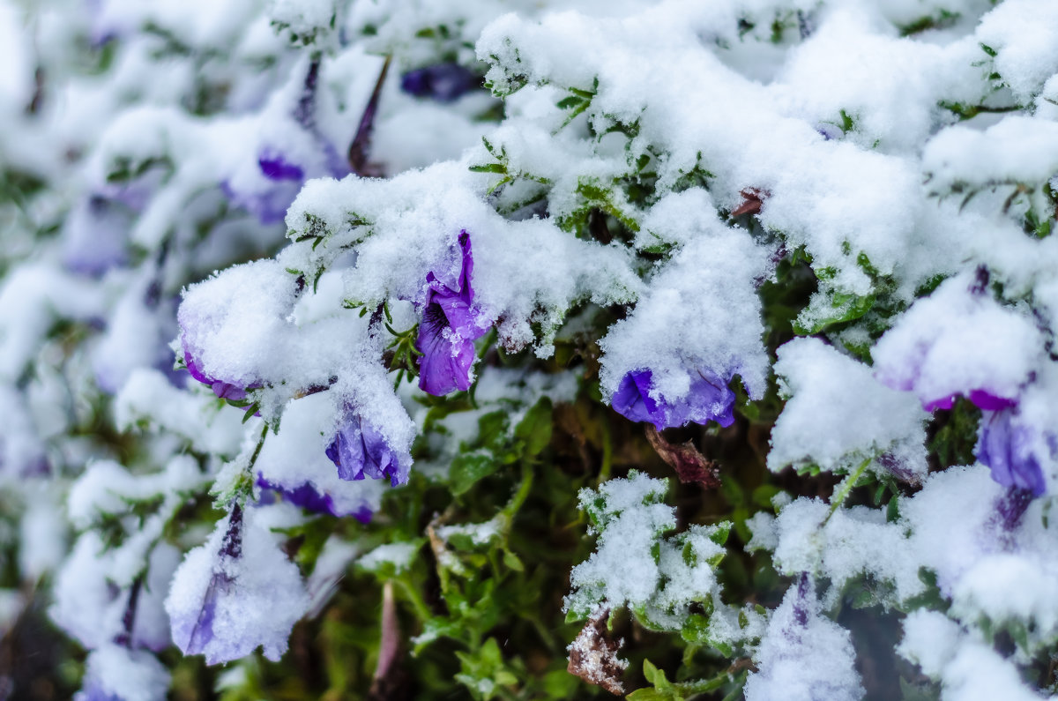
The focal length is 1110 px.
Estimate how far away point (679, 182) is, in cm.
38.4
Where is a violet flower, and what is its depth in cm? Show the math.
Position in the image: (448, 331)
Edges: (439, 394), (462, 231)
Span in the image = sqrt((462 - 439)^2 + (394 - 231)^2) = 165 px
Physical span ≈ 5.2 cm
Distance from the camera = focal length * physical span / span in the image = 1110 * 5.2 / 165 = 35.0 cm
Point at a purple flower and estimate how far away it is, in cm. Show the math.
Position in the image: (234, 594)
Edges: (205, 659), (266, 531)
Span in the image = sqrt((266 - 205)^2 + (659 - 531)^2) = 142 px
Physical span ≈ 5.1 cm
Distance from the camera = focal length * physical span / span in the image = 1110 * 5.1 / 142 = 39.9 cm
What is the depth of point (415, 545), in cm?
43.4
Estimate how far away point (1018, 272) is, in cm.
31.2
